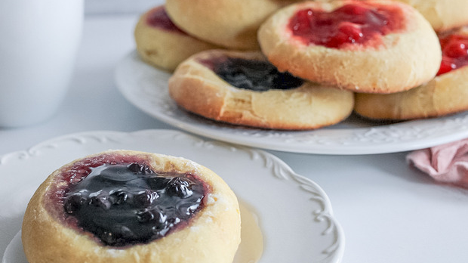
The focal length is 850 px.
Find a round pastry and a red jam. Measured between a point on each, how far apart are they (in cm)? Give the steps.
Round pastry: at (254, 92), depth: about 42.6 cm
Red jam: at (346, 25), depth: about 43.2 cm
Difference in the image plane: about 5.9 cm
Depth difference = 43.2 - 42.6 = 0.6 cm
Total distance = sqrt(difference in the image plane^2 + depth difference^2) = sqrt(5.9^2 + 0.6^2) = 5.9 cm
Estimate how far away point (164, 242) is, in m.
0.324
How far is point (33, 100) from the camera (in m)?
0.453
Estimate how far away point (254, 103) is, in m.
0.420
